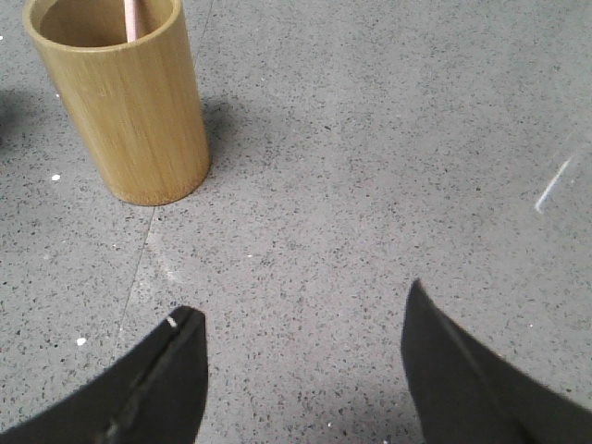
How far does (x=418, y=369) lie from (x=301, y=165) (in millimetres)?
264

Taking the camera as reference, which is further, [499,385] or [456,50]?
[456,50]

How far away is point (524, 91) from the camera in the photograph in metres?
0.408

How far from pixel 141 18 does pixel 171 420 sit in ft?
0.849

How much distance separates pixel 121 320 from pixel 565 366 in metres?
0.267

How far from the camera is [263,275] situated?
30.1 cm

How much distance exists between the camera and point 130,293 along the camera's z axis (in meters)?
0.292

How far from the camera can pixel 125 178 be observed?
1.002ft

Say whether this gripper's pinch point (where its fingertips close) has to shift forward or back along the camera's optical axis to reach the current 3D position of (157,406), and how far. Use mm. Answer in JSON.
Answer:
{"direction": "back", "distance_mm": 34}

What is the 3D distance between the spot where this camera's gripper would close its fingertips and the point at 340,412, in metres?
0.160

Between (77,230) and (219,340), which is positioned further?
(77,230)

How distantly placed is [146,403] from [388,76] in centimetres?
39.1

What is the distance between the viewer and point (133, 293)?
29.2 cm

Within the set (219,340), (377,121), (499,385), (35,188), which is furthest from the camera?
(377,121)

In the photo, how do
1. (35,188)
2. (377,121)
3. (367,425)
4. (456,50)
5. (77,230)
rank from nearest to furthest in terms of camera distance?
(367,425), (77,230), (35,188), (377,121), (456,50)

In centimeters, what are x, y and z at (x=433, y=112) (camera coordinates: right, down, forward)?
(12.0, -8.5, 39.2)

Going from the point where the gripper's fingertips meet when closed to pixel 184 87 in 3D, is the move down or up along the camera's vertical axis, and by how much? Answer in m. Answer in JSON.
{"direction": "up", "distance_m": 0.106}

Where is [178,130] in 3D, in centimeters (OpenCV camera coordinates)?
(-7.2, -5.1, 28.8)

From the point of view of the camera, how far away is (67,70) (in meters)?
0.235

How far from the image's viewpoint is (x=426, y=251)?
313mm

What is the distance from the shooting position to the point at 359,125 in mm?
382

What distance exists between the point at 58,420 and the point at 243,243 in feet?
0.810

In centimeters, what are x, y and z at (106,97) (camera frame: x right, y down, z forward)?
(-10.0, -6.1, 24.6)

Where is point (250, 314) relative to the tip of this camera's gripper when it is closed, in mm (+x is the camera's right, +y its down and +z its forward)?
(-30, 32, 169)

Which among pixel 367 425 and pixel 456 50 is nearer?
pixel 367 425

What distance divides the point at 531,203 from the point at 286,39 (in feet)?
0.877

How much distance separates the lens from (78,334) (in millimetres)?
277
